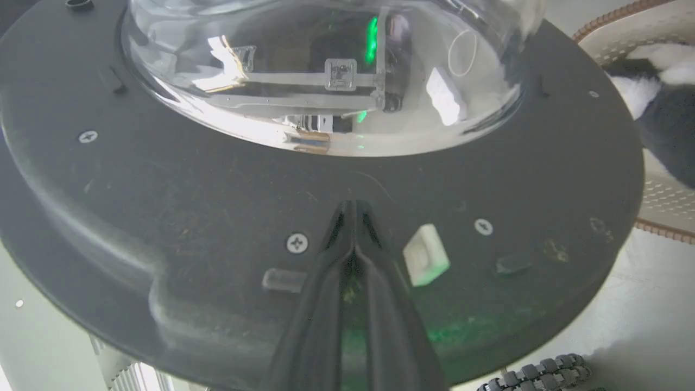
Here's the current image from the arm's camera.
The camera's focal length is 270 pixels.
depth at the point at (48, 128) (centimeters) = 12.6
